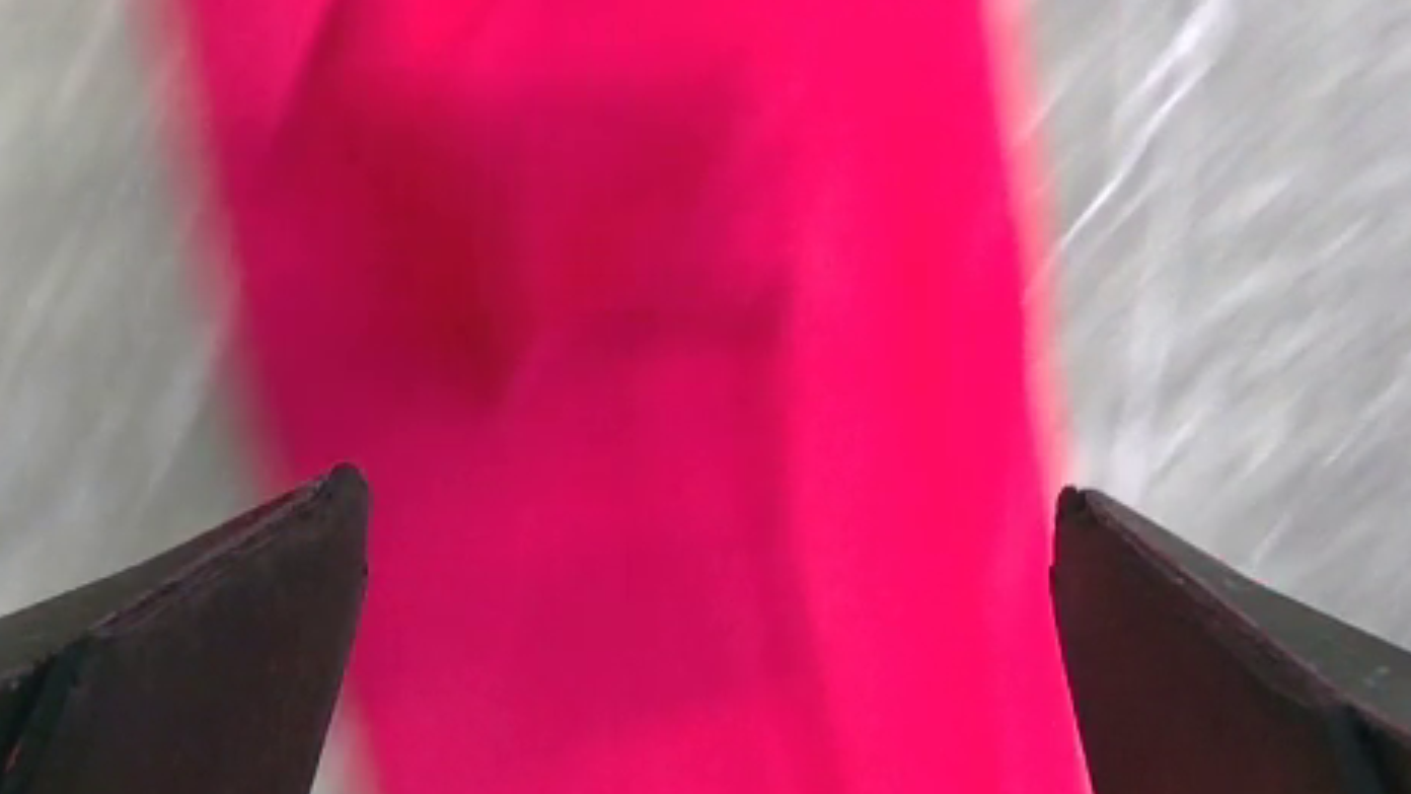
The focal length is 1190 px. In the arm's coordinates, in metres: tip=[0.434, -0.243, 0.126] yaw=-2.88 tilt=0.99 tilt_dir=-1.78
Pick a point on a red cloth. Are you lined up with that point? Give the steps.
Red cloth: pixel (597, 129)
Going straight down, the gripper lands at: (431, 435)
Offset right in the image ≈ 0.035 m
Offset up in the image ≈ 0.063 m
Image right, in the arm's axes = (cos(yaw), sin(yaw)) = (cos(-2.88), sin(-2.88)) = (-0.966, -0.259)
Image up, in the arm's axes = (-sin(yaw), cos(yaw)) = (0.259, -0.966)
Move = offset right × image right + offset up × image up = 0.035 × (-0.966, -0.259) + 0.063 × (0.259, -0.966) = (-0.017, -0.070) m
Target = tip + move = (0.434, -0.243) + (-0.017, -0.070) = (0.417, -0.313) m
Length of the move = √((-0.017)² + (-0.070)²) = 0.072 m
Lined up (within 0.02 m)? 0.072 ≥ 0.02, so no
